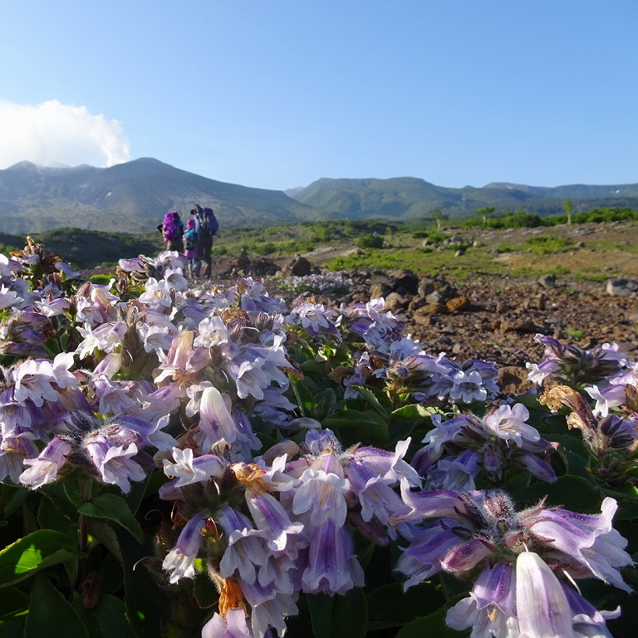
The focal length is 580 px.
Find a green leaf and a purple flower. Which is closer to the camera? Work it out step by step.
Green leaf: at (12, 565), depth ~ 17.4 cm
Purple flower: at (584, 541), depth ~ 14.0 cm
Comparison: 14.0 < 17.4
Closer to the camera: purple flower
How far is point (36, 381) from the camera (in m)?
0.184
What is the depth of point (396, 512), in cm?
16.1
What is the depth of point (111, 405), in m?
0.187
